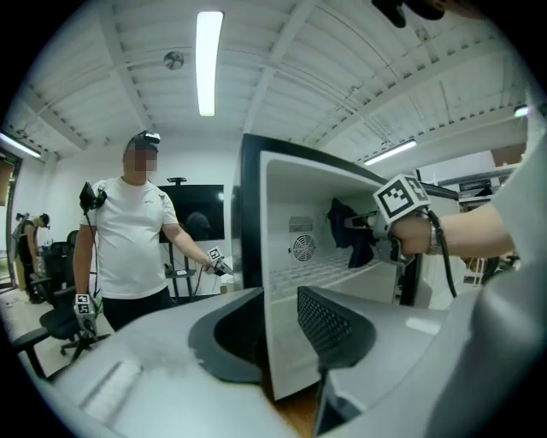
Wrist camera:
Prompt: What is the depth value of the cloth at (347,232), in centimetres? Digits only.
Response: 30.5

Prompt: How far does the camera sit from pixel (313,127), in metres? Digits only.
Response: 2.031

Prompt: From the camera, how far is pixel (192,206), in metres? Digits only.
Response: 1.482

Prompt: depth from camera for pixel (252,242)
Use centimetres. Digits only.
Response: 13.2

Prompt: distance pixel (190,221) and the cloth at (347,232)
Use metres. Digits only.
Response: 1.738

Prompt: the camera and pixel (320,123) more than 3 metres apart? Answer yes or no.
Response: No

